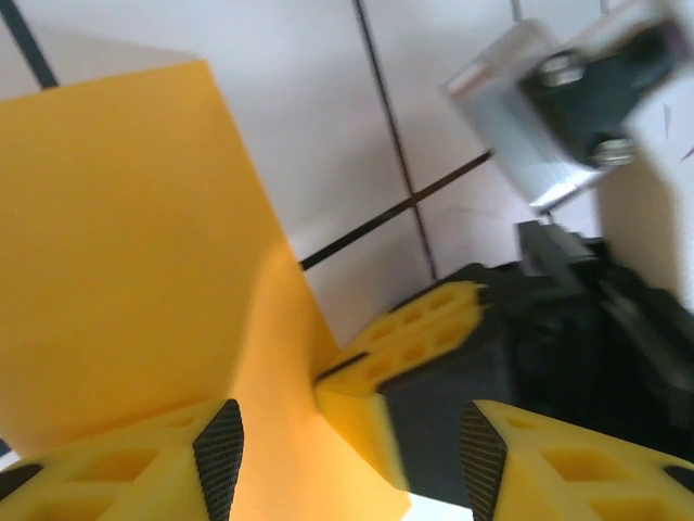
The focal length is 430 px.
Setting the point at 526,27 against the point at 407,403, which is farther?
the point at 407,403

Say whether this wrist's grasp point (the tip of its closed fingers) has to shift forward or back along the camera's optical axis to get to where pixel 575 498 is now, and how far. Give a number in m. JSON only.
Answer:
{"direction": "back", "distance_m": 0.039}

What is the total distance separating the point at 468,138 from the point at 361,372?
0.12 metres

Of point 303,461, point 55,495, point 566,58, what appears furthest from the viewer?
point 303,461

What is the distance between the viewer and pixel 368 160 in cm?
15.6

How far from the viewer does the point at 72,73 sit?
3.89 inches

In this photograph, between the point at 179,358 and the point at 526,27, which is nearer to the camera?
the point at 526,27

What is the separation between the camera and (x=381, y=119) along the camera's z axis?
158 millimetres

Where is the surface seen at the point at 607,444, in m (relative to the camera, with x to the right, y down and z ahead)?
(0.043, 0.029, 0.069)

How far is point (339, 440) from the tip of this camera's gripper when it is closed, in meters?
0.07

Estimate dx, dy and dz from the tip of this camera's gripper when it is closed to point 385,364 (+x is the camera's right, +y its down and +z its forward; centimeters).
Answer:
(1.1, -0.4, 3.5)

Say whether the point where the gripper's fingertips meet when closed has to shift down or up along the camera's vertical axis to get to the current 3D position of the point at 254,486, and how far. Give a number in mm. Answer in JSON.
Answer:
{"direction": "down", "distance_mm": 38}

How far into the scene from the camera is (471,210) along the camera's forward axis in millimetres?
195

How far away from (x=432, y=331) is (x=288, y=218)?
5.7 centimetres

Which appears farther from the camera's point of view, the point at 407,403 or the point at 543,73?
the point at 407,403

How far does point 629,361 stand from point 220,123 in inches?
4.82

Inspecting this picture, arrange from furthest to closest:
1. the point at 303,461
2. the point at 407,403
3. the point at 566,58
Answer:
1. the point at 303,461
2. the point at 407,403
3. the point at 566,58

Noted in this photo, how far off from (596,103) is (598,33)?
13 mm

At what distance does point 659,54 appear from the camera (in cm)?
7.8

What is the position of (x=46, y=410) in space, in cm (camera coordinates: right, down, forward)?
(-7.1, 3.5, 10.1)

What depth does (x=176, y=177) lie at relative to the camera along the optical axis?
0.377 ft

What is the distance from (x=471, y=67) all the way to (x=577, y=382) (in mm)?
82

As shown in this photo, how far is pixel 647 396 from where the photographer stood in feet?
0.33

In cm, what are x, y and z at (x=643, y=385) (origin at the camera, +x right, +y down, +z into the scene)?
(7.0, 2.9, 9.9)

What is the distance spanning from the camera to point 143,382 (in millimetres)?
114

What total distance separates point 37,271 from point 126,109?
0.145ft

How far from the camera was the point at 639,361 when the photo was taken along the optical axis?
0.313 feet
